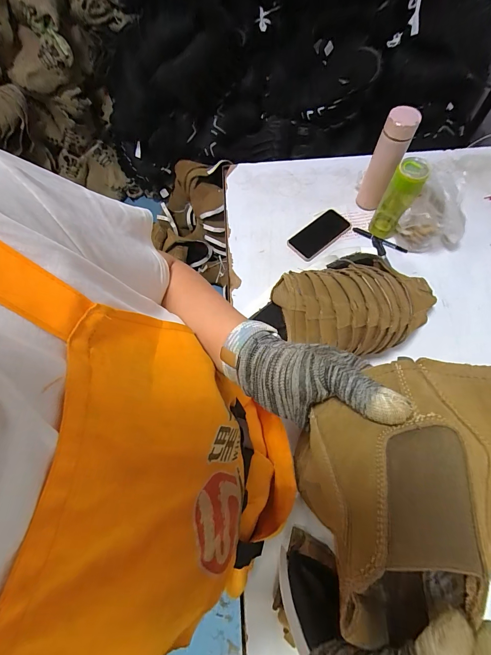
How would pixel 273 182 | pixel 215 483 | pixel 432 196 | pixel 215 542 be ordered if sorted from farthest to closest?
pixel 273 182 → pixel 432 196 → pixel 215 483 → pixel 215 542

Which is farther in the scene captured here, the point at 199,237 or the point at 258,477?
the point at 199,237

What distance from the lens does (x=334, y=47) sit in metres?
1.45

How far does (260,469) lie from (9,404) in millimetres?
312

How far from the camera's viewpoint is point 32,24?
4.645 feet

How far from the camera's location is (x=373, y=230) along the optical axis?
811mm

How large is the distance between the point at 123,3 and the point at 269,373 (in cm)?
214.1

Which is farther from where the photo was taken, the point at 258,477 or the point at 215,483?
the point at 258,477

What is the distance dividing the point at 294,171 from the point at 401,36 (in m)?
1.19

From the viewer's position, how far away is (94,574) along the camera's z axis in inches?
7.11

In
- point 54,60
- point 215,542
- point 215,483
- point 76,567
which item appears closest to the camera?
point 76,567

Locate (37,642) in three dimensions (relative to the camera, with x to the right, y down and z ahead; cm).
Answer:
(-10.4, 15.7, 15.5)

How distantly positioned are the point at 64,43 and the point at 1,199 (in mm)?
1879

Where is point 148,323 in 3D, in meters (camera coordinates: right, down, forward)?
(-0.081, -0.003, 0.257)

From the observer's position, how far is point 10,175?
191 mm

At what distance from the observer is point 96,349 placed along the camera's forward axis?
0.21 metres

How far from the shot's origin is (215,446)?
0.967 ft

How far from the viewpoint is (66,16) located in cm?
159.7

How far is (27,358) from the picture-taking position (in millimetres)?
172

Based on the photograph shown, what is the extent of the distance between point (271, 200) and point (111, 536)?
865 millimetres

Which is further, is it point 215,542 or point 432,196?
point 432,196

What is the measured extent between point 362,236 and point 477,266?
11.55 inches

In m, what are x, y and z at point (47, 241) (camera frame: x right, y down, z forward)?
(-0.122, -0.053, 0.192)
